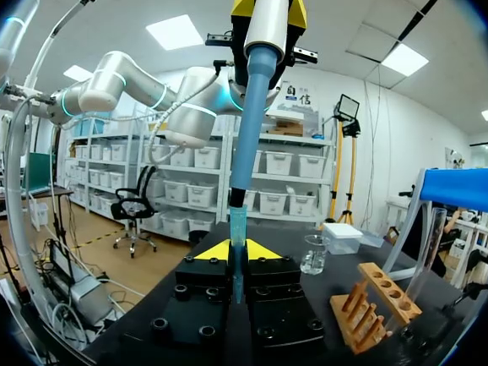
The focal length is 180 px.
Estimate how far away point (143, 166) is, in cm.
206.6
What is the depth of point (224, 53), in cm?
215.9
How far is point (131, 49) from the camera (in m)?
1.83
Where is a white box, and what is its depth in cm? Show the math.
Location: (279, 161)
Endpoints: (267, 163), (290, 163)
Size in the image = 290 - 267 = 23 px
Physical size ≈ 23.9 cm
Depth = focal length * physical size / size in the image = 180 * 23.9 / 23 = 187.0 cm
